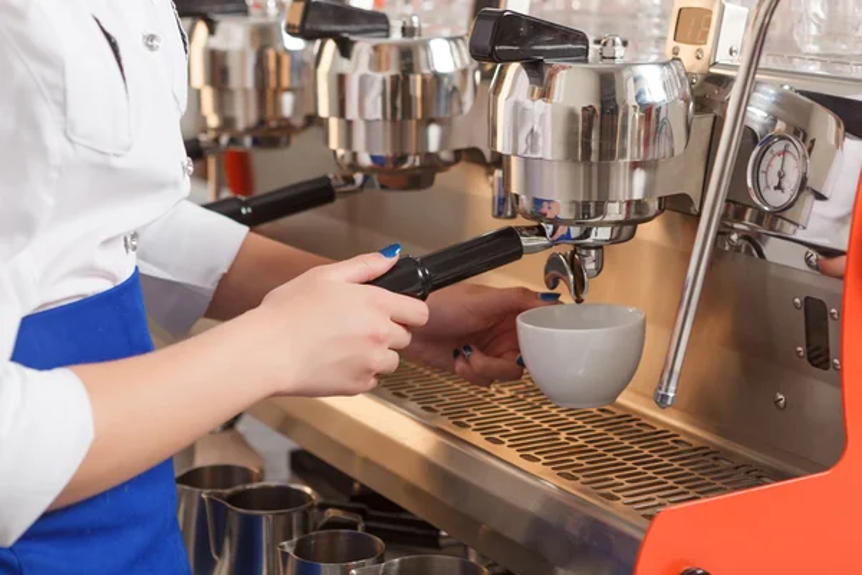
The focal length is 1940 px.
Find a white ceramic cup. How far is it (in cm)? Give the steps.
Position in the image: (582, 351)
Endpoints: (522, 351), (642, 351)
Span in pixels = 642 - 522 = 120 px
Real span ≈ 9.1 cm
Depth = focal length · real span / span in pixels = 1940 · 9.1 / 120 = 147.1 cm
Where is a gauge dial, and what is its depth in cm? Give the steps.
Position in the image: (777, 171)
Endpoints: (769, 210), (786, 134)
Span in pixels = √((786 - 769)² + (210 - 134)²) = 78 px
Real span ≈ 5.7 cm
Depth = focal length · real span / span in pixels = 1940 · 5.7 / 78 = 141.8 cm
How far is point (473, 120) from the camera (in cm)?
173.7
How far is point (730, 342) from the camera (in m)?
1.525
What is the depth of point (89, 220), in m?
1.295
